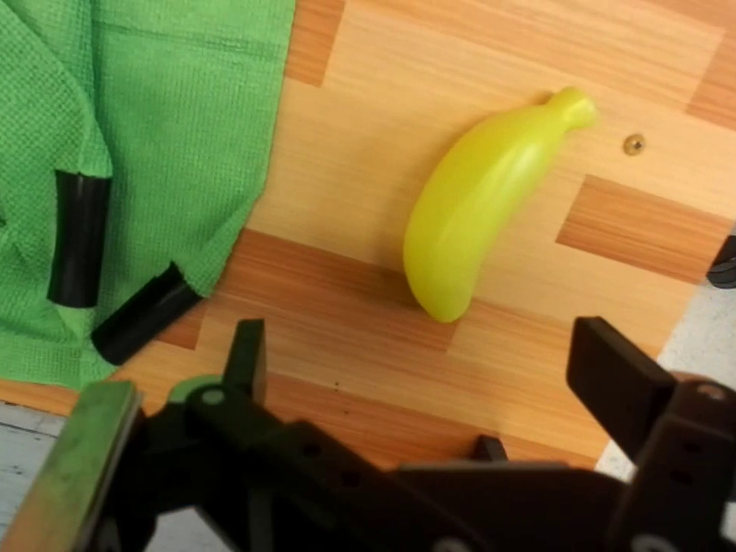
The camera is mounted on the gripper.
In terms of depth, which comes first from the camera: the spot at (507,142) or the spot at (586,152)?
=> The spot at (507,142) is the nearer one.
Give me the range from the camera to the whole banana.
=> Roughly 0.197 m.
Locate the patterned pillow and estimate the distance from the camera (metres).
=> The camera can't see the patterned pillow from here.
